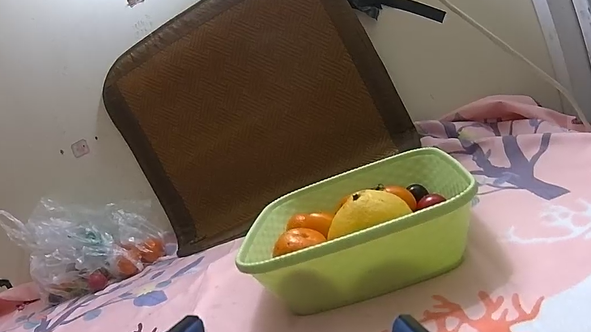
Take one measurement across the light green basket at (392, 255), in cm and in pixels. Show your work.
Actual size ≈ 15.1 cm
Opposite edges: (247, 273), (474, 195)
Apparent size = √((474 - 247)² + (273 - 195)²) = 240 px
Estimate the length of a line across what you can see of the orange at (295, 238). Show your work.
Actual size ≈ 3.2 cm
Opposite edges: (274, 245), (318, 232)
Apparent size = √((318 - 274)² + (245 - 232)²) = 46 px
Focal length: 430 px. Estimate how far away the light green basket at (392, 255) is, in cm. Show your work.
Depth = focal length × actual size / apparent size = 430 × 15.1 / 240 = 27.1 cm
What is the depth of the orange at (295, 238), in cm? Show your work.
Depth = focal length × actual size / apparent size = 430 × 3.2 / 46 = 29.9 cm
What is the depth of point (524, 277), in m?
0.228
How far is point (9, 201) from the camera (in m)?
0.686
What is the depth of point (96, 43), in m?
0.575
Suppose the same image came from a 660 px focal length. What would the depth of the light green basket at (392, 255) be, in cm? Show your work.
Depth = focal length × actual size / apparent size = 660 × 15.1 / 240 = 41.5 cm
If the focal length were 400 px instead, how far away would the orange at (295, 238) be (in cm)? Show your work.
Depth = focal length × actual size / apparent size = 400 × 3.2 / 46 = 27.8 cm
